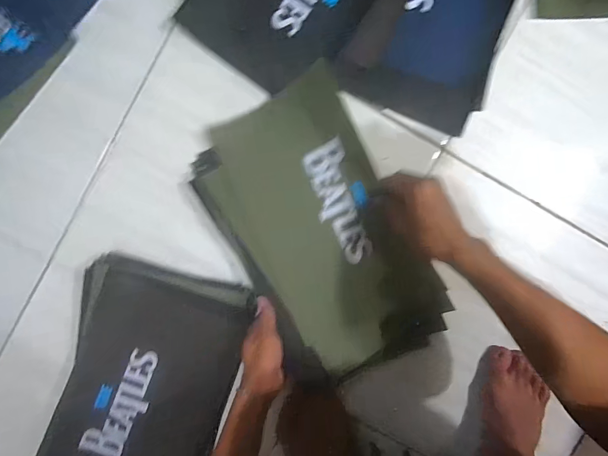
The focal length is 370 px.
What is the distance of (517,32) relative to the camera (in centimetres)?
50.1

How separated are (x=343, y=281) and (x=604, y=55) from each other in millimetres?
498

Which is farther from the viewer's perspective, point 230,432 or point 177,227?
point 177,227

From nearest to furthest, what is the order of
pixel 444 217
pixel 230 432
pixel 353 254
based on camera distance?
pixel 444 217, pixel 230 432, pixel 353 254

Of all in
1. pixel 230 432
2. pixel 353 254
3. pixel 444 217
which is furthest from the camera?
pixel 353 254

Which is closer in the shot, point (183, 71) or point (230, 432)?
point (230, 432)

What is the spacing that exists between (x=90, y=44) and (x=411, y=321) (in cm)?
58.0

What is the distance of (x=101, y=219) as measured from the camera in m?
0.532

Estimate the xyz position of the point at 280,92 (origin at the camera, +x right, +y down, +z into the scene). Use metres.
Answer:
(-0.031, -0.188, 0.518)

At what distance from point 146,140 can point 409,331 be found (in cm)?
45.2

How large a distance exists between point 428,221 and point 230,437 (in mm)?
331

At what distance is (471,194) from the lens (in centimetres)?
52.7

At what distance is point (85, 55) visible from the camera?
1.714 ft

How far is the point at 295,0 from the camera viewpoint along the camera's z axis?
50.1 centimetres

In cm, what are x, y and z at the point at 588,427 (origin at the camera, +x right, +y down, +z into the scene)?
(26.3, 18.4, 33.0)

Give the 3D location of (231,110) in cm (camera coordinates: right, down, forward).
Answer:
(-10.0, -16.4, 52.4)

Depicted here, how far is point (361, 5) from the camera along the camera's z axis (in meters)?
0.506

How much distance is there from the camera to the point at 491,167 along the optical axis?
0.517m

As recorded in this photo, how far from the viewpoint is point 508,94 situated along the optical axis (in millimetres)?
508

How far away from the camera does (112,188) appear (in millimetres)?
528

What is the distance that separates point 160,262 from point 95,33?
1.055 feet

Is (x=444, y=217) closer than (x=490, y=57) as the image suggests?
Yes

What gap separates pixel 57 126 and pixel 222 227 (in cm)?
26.6
